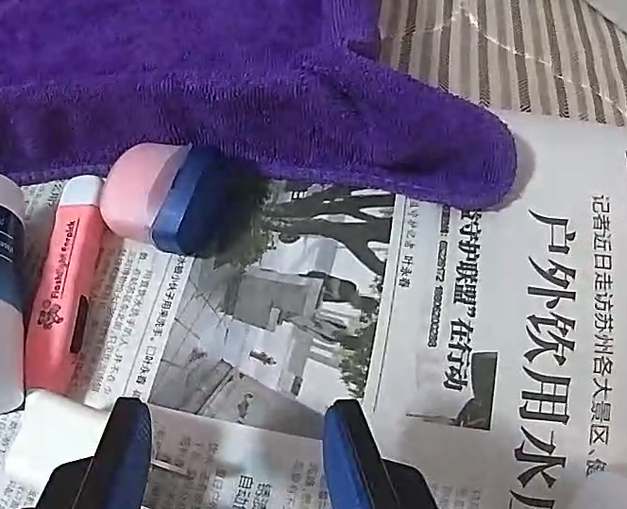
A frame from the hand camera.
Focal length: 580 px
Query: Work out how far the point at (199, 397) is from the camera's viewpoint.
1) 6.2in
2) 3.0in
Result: 1
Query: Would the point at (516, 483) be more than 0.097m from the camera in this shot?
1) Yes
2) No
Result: 1
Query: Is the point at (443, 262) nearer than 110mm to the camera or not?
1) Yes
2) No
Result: 2
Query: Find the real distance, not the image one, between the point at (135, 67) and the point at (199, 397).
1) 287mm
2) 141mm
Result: 2
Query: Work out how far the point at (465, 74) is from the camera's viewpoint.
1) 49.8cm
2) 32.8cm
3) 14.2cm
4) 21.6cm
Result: 4
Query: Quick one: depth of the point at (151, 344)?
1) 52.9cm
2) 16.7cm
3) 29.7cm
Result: 2
